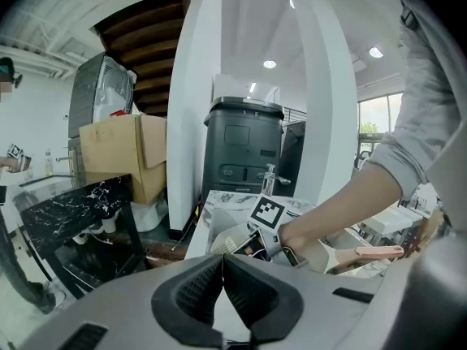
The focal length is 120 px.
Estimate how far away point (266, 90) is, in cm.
345.2
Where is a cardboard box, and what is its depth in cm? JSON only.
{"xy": [121, 151], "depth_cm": 50.3}
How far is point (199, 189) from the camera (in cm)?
126.4
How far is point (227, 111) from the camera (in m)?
0.72
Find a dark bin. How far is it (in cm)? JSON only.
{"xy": [243, 147], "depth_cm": 78.6}
